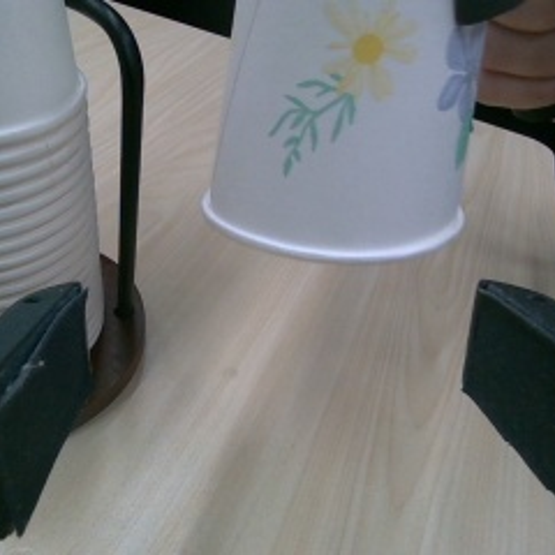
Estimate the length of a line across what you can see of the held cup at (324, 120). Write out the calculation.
Real size ≈ 5.7 cm
Edges: (224, 109), (468, 138)
Size in pixels = sqrt((468 - 224)^2 + (138 - 109)^2) = 246 px
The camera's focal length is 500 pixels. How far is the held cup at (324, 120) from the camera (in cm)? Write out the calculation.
Depth = focal length * real size / size in pixels = 500 * 5.7 / 246 = 11.6 cm
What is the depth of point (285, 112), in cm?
10.8
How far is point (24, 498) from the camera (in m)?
0.071
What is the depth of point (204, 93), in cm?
42.5
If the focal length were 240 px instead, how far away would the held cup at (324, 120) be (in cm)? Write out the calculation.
Depth = focal length * real size / size in pixels = 240 * 5.7 / 246 = 5.6 cm
